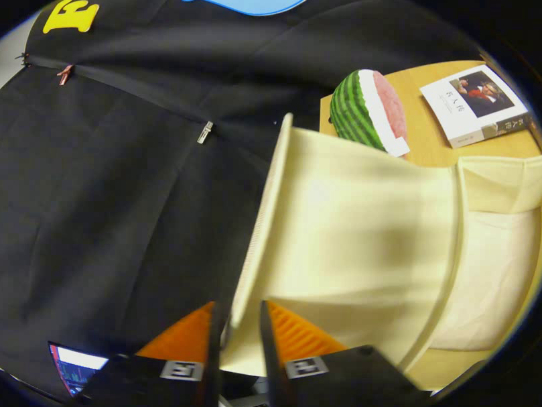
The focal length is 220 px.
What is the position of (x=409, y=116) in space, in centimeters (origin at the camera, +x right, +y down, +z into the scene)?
(33.2, -23.4, 39.8)

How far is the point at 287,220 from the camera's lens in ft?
0.524

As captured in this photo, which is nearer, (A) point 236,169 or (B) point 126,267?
(B) point 126,267

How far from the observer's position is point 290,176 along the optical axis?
0.168 m

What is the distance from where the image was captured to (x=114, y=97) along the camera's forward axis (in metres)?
0.617

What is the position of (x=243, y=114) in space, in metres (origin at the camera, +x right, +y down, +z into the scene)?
(-0.100, -0.418, 0.825)

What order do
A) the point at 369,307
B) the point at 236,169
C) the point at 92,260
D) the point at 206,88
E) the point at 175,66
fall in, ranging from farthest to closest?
1. the point at 236,169
2. the point at 206,88
3. the point at 175,66
4. the point at 92,260
5. the point at 369,307

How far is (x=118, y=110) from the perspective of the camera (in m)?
0.629

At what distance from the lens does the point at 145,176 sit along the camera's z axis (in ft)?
2.193

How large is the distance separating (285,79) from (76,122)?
0.790 m

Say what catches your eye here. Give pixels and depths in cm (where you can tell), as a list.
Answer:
- small screen (72, 367)
- watermelon-slice toy (364, 109): 35.3 cm
- black cloth wall (92, 180): 55.8 cm
- box (494, 280)
- white book (478, 102)
- wooden tabletop (427, 133)

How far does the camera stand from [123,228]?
1.967 ft

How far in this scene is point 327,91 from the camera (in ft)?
2.183

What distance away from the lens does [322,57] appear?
0.532 metres

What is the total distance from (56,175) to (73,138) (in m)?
0.171

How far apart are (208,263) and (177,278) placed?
0.430 ft

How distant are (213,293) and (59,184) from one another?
0.728 metres

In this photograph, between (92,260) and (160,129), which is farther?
(160,129)
